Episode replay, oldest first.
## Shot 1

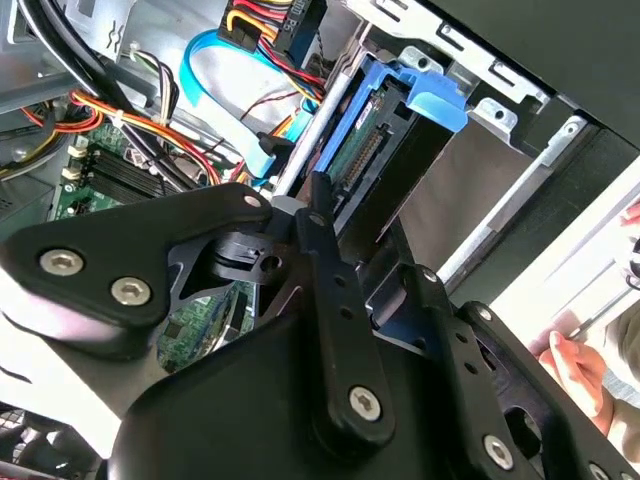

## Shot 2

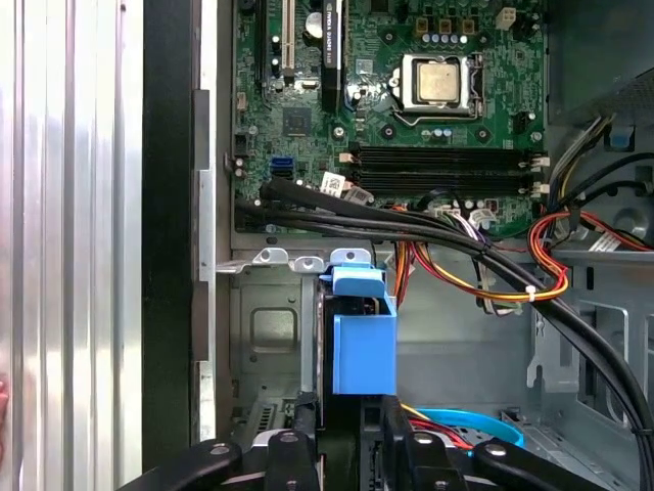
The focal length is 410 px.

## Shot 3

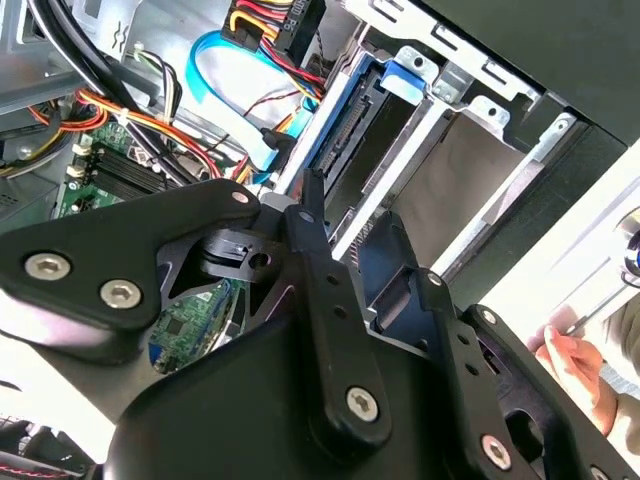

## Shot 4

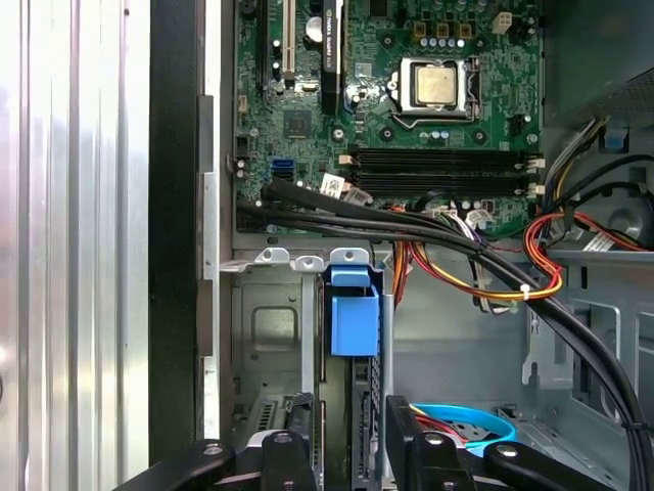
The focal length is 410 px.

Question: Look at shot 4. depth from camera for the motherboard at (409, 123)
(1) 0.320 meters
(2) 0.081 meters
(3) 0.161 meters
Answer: (1)

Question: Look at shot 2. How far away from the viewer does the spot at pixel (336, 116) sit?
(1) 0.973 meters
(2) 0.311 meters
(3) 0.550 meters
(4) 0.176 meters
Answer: (2)

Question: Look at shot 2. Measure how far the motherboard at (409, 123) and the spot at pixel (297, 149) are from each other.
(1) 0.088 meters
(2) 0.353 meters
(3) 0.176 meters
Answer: (1)

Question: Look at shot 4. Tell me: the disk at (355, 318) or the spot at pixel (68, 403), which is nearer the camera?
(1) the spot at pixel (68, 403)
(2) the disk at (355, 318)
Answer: (2)

